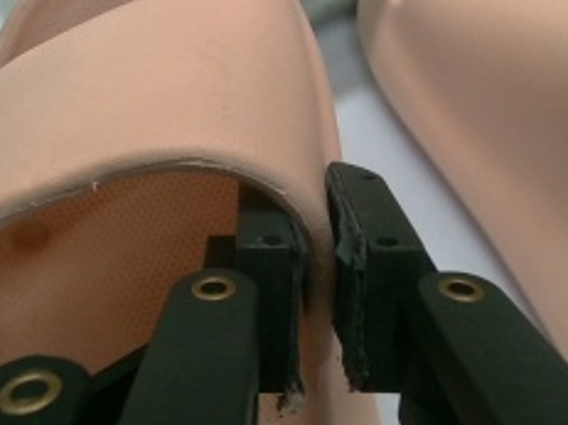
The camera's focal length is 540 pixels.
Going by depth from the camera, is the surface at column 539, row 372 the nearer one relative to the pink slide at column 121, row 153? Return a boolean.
True
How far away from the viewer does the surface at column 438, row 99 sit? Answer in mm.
Around 188 millimeters.
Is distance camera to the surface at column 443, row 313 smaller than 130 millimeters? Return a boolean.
True
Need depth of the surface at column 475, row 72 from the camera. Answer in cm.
Around 17.0 centimeters.
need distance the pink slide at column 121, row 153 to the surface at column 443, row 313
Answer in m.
Around 0.057 meters.
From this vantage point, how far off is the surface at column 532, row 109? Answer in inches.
Around 6.0 inches.
